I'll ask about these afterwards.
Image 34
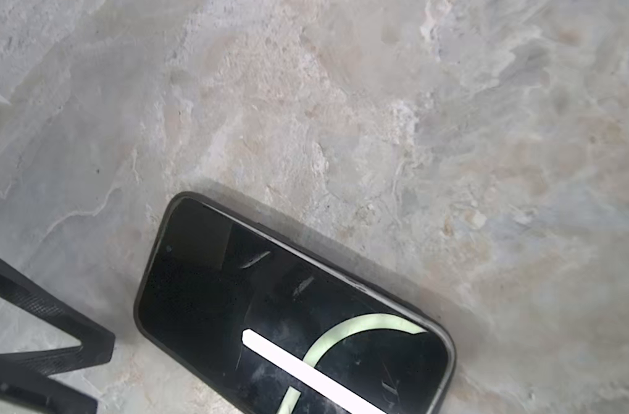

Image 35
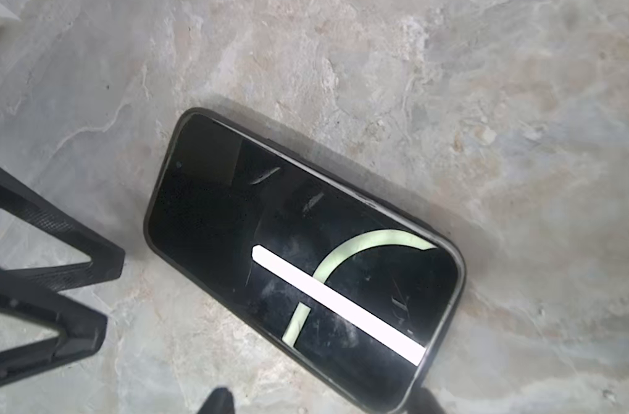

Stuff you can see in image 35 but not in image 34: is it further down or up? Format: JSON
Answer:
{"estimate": "down"}
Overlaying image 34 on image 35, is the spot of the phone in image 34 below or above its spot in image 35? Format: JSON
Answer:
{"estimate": "below"}
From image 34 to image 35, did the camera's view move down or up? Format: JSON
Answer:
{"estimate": "down"}
